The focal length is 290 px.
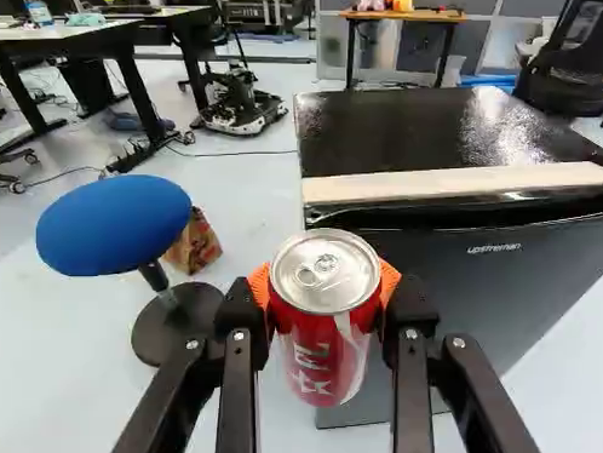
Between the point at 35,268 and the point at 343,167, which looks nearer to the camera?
the point at 343,167

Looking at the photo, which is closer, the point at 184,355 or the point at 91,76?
the point at 184,355

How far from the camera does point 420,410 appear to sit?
9.5cm

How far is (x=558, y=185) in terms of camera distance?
0.335m

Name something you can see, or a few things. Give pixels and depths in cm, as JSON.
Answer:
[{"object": "red drink can", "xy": [322, 353], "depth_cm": 14.4}, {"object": "brown box", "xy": [196, 245], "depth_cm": 120.1}]

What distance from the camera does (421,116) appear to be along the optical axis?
20.02 inches

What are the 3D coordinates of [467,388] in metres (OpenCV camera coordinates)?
(0.061, 0.059, 0.101)

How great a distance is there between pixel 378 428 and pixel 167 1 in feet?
9.376

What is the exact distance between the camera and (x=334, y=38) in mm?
3021

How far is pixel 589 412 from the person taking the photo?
0.790 metres

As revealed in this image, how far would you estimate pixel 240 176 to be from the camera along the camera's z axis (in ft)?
5.991

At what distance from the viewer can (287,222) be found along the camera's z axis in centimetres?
148.2

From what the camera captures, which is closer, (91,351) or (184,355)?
(184,355)

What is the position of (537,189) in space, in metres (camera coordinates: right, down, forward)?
(0.293, -0.046, 0.334)

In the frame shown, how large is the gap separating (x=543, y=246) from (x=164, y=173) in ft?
6.465

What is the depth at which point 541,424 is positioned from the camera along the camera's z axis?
783mm

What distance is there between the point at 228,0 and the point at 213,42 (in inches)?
112.80

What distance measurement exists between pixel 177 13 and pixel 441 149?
1.918 m
